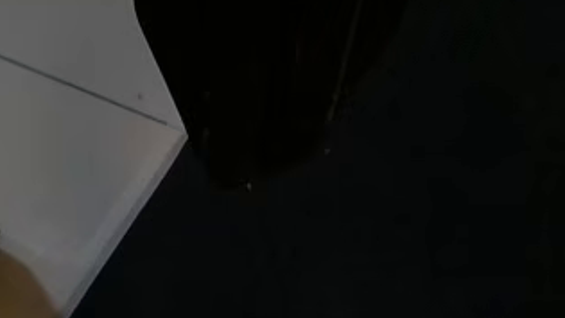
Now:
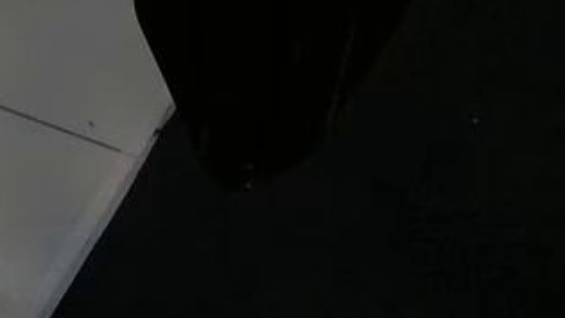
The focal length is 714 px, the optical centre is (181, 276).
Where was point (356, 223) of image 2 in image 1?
[398, 205]
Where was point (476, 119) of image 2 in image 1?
[526, 106]
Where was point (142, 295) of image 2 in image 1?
[183, 267]
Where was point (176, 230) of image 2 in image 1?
[219, 205]
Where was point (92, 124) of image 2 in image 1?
[140, 97]
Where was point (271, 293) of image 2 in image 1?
[310, 271]
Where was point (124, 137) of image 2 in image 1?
[171, 111]
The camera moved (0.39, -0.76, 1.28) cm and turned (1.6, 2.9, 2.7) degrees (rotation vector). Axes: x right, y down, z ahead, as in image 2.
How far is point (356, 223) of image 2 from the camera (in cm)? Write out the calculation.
Match in image 1: (398, 205)
Lens distortion: small
With the camera's turn undone = (398, 205) rotated by (-1.6, -2.9, -2.7) degrees = (356, 217)
Parallax in y = 217 - 223 = -6 px, too small to triangulate
Depth: about 67.8 cm
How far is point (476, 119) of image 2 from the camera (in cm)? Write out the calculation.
Match in image 1: (526, 106)
Lens distortion: small
With the camera's turn undone = (526, 106) rotated by (-1.6, -2.9, -2.7) degrees = (473, 116)
Parallax in x = 473 - 476 = -3 px, too small to triangulate
Depth: about 71.9 cm
